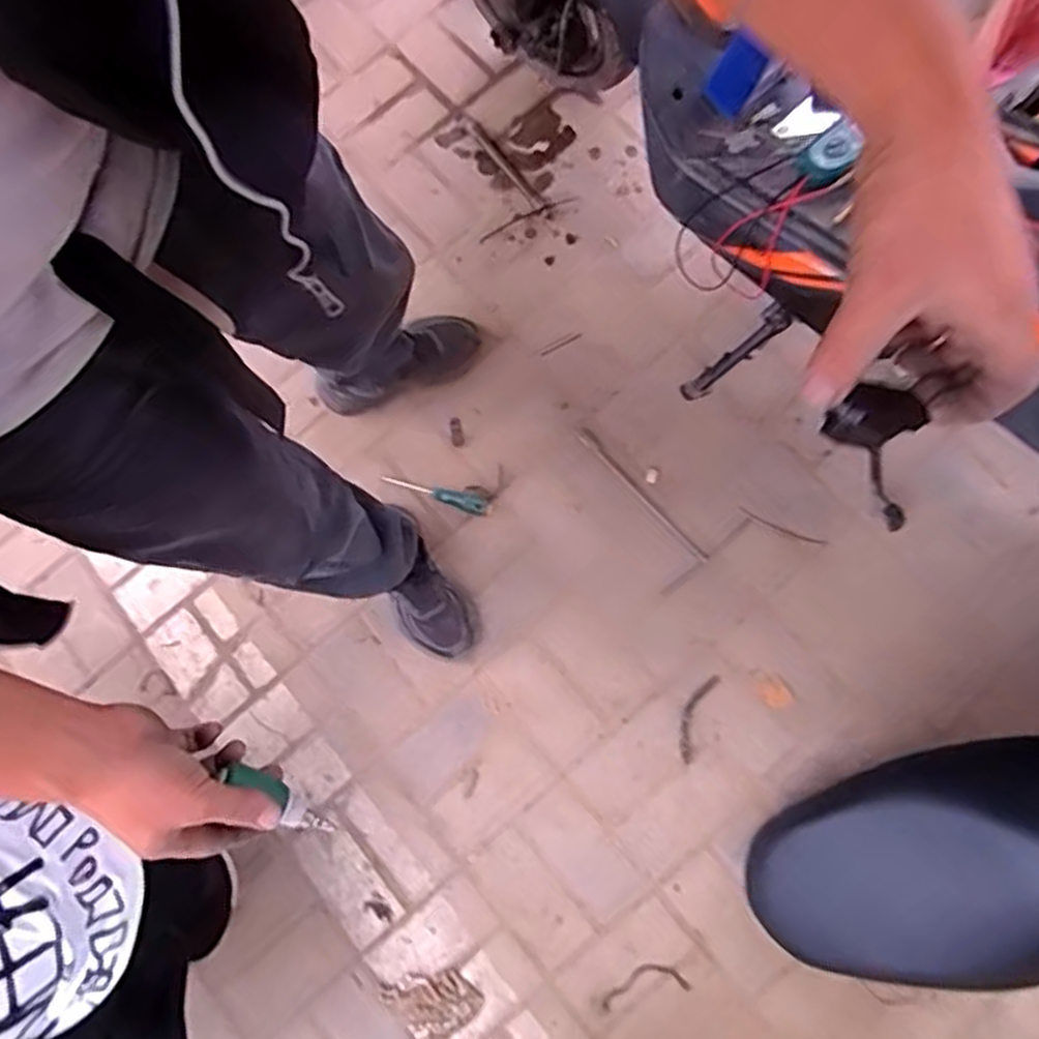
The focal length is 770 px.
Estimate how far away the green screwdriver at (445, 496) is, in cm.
126.3
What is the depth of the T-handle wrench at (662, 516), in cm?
123.6
